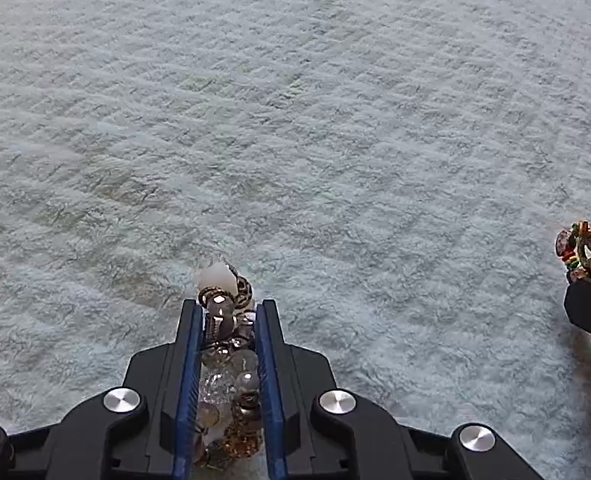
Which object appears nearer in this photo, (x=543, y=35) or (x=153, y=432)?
(x=153, y=432)

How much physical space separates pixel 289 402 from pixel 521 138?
0.677 feet

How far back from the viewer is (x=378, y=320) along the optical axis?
6.17 inches

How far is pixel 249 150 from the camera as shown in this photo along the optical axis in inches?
7.53

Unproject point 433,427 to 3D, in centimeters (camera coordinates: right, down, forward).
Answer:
(4.6, 6.1, 13.6)

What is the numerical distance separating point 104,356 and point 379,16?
26.1 cm

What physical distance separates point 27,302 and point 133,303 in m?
0.039

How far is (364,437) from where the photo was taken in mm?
75

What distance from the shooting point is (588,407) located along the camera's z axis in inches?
5.69

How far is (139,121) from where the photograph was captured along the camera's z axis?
0.192 meters

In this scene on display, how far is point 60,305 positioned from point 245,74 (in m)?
0.144

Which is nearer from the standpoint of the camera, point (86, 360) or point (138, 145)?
point (86, 360)

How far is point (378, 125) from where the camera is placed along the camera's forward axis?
213 mm

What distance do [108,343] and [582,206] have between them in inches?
8.89

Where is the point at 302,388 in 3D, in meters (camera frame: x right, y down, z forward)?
(0.002, 0.030, 0.090)

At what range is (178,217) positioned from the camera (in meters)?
0.168

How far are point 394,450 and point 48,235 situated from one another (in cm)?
14.3

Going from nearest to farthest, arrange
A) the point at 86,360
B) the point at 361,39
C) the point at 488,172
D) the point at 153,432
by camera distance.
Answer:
the point at 153,432 < the point at 86,360 < the point at 488,172 < the point at 361,39

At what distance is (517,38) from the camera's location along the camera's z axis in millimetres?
292

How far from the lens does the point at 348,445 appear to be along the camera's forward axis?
7.6 centimetres

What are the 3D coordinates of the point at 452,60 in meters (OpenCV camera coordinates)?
(0.101, -0.108, 0.258)

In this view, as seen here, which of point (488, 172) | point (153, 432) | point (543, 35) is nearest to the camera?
point (153, 432)

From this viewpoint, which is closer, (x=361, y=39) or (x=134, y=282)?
(x=134, y=282)
